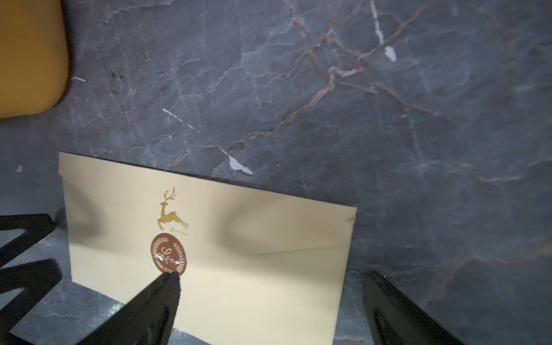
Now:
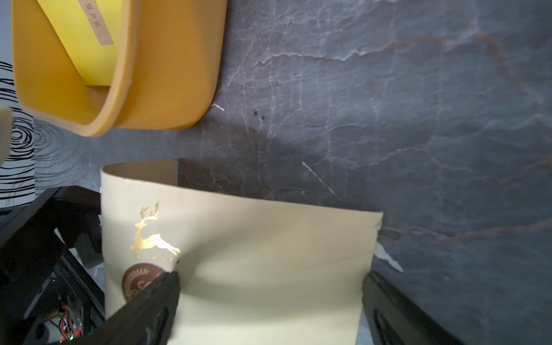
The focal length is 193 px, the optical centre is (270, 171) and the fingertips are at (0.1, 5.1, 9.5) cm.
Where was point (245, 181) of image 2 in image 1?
[122, 146]
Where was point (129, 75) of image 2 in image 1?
out of view
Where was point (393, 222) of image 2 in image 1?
[237, 135]
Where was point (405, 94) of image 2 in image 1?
[217, 23]
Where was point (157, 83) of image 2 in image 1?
out of view
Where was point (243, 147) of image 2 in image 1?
[112, 112]
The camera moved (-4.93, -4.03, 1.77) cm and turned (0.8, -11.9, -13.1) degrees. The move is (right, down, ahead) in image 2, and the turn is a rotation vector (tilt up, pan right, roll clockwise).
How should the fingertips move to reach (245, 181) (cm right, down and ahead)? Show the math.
In image 1: (122, 146)
Lens distortion: small
With the camera's turn undone = (122, 146) rotated by (-0.8, 11.9, 13.1) degrees = (185, 127)
Parallax in x = 185 - 245 = -60 px
Pixels from centre = 185 - 270 = -85 px
Depth = (focal length · move right - pixels from centre · move ahead) / parallax = (193 · (-4.93) - (-85) · 1.77) / (-60) = (-951.49 - (-150.45)) / (-60) = -801.04 / (-60) = 13.4 cm
Right of the camera = (x - centre x) · depth / focal length = (245 - 270) · 13.4 / 193 = -1.7 cm
Down from the camera = (y - centre y) · depth / focal length = (181 - 171) · 13.4 / 193 = 0.7 cm
From the fingertips = (right, down, depth) - fingertips = (-1.7, 0.7, 13.4) - (0.1, 5.1, 9.5) = (-1.8, -4.4, 3.9) cm
If I closed now, would that point be between the fingertips? no
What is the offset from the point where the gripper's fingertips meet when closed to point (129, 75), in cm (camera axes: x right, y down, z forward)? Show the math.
In image 1: out of view, so can't triangulate
Estimated depth ≈ 8.7 cm
Right of the camera ≈ -6.4 cm
Down from the camera ≈ -4.0 cm
From the fingertips = (right, down, depth) - fingertips = (-6.4, -4.0, 8.7) - (0.1, 5.1, 9.5) = (-6.5, -9.1, -0.8) cm
If I closed now, would that point be between the fingertips? no
